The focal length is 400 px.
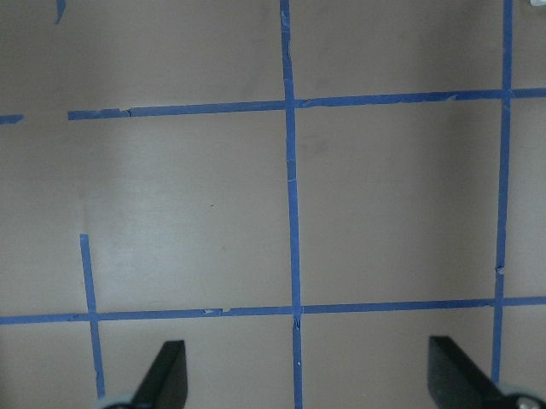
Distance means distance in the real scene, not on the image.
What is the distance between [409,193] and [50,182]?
16.23 inches

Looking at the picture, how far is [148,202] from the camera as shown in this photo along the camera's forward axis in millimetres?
459

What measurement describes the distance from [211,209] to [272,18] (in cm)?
22.0

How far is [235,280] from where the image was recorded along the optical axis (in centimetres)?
47.0

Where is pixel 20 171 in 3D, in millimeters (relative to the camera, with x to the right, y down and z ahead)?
(-294, -38, 457)

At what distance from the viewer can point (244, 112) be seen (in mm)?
442

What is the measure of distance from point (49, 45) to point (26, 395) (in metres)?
0.43

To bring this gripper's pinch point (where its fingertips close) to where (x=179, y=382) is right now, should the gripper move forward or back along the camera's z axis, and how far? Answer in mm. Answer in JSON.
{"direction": "back", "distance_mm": 23}

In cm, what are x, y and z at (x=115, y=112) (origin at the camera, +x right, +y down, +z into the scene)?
(-17.8, -10.4, 44.5)

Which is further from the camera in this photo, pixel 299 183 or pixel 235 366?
pixel 235 366

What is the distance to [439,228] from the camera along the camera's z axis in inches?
17.93

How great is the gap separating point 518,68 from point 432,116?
0.10 metres

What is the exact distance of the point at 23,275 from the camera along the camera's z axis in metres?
0.47

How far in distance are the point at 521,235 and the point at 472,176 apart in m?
0.09

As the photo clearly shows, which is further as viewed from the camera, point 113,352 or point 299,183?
point 113,352

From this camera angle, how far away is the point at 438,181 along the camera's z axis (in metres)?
0.45

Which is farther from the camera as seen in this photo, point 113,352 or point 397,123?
point 113,352

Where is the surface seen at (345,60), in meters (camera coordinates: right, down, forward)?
(0.076, -0.157, 0.431)

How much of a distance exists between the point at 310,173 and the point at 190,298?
206 mm

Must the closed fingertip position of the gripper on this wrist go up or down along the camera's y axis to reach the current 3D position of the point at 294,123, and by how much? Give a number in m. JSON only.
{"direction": "up", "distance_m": 0.148}

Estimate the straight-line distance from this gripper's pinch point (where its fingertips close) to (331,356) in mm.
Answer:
349

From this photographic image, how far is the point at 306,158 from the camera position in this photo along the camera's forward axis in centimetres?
44.8

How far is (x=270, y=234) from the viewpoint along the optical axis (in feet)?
1.51

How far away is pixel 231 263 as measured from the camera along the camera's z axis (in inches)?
18.39

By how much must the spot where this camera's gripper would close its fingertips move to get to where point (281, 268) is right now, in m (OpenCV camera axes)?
(-0.003, 0.018, 0.306)
